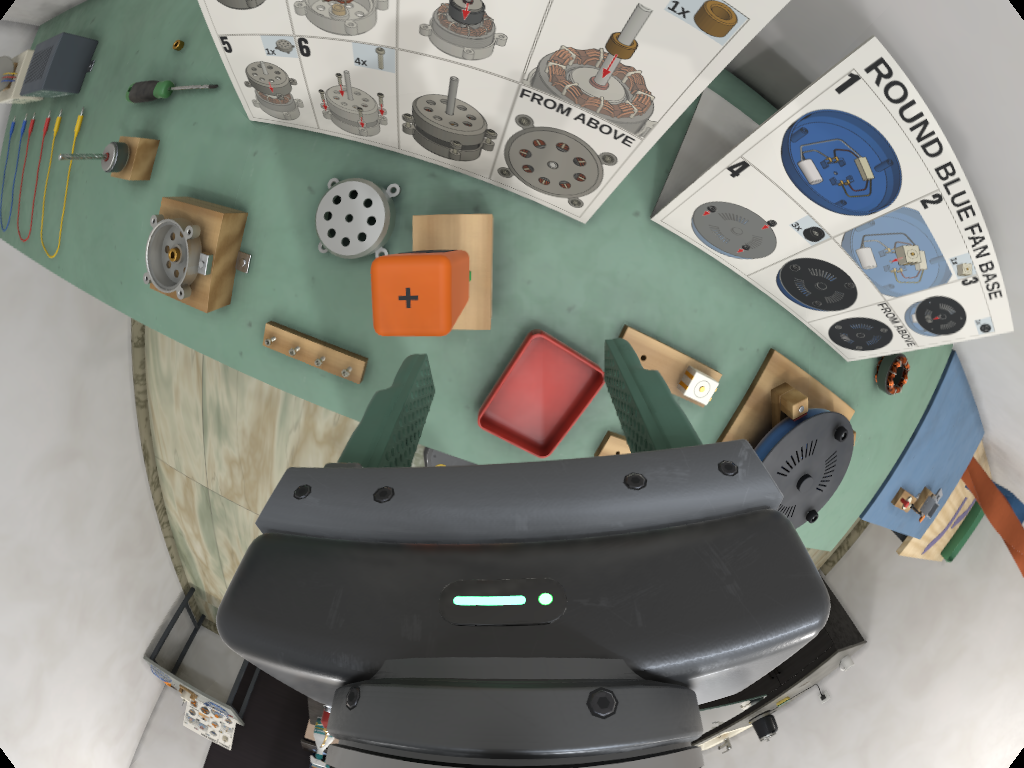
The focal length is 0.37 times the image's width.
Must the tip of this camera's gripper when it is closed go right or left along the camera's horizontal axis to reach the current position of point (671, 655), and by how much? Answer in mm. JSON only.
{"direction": "right", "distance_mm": 20}

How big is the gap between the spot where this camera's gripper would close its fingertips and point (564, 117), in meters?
0.211

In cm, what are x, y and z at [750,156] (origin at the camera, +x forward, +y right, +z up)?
(22.8, 19.6, 18.7)

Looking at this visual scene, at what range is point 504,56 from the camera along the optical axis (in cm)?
19.2

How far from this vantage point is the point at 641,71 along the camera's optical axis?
6.82 inches

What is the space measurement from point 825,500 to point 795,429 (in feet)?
0.687

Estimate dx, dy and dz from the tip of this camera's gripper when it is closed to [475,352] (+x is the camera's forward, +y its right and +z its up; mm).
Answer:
(261, -43, 28)

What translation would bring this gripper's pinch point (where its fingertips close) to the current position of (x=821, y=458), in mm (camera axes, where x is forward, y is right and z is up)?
(250, 448, -116)

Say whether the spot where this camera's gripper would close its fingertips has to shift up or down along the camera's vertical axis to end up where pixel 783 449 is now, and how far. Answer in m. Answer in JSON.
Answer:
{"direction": "down", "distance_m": 0.093}

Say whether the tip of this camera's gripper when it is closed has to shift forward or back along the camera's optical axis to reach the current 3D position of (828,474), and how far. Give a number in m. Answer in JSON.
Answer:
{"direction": "forward", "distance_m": 0.265}

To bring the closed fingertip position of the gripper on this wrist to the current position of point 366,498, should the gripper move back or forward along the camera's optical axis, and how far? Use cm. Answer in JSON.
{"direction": "back", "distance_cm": 9.2}

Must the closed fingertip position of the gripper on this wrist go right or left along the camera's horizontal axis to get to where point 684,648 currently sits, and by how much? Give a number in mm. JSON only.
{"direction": "right", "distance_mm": 22}

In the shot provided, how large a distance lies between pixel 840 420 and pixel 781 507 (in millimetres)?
156

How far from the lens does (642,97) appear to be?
19.4 centimetres

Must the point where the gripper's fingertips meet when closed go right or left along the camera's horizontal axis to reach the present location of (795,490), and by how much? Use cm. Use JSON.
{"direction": "right", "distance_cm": 41.6}

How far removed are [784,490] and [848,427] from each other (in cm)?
13.9

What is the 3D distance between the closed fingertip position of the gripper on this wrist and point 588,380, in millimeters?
289

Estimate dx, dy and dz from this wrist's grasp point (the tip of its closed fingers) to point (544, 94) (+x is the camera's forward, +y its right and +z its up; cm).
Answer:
(5.6, 2.2, 20.3)

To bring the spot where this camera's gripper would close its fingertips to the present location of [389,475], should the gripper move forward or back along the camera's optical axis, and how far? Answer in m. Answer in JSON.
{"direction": "back", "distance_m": 0.087}

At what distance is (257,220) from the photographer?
0.350 m
